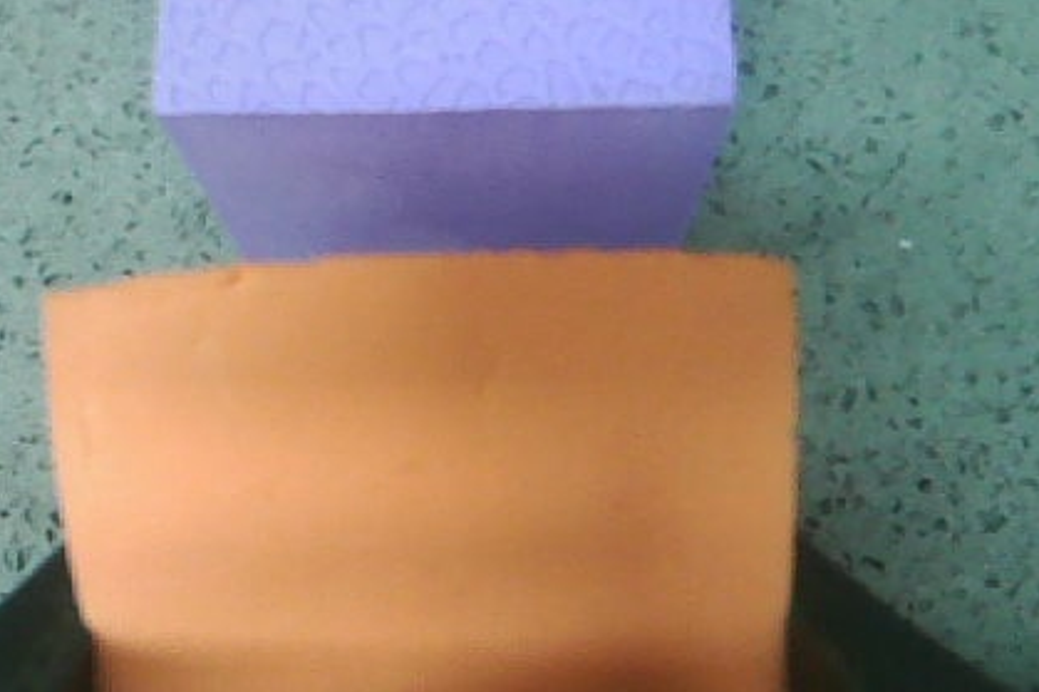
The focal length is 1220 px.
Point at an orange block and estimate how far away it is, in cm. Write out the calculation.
Position in the image: (432, 527)
Endpoints: (80, 601), (787, 601)
Size in the image = 787 - 80 = 707 px
Real size ≈ 5.3 cm
Distance = focal length * real size / size in the image = 1220 * 5.3 / 707 = 9.1 cm
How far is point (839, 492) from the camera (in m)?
0.166
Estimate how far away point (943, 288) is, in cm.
17.4
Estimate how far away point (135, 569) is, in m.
0.093
